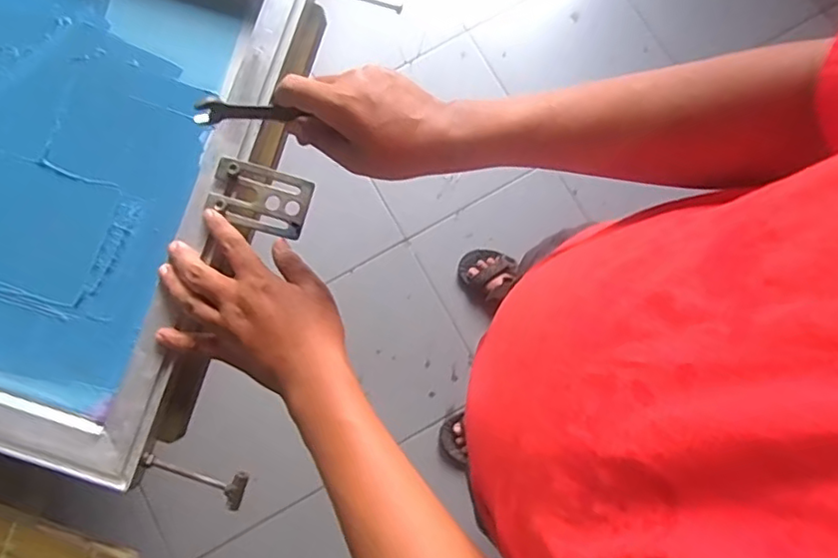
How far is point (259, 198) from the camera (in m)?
0.483
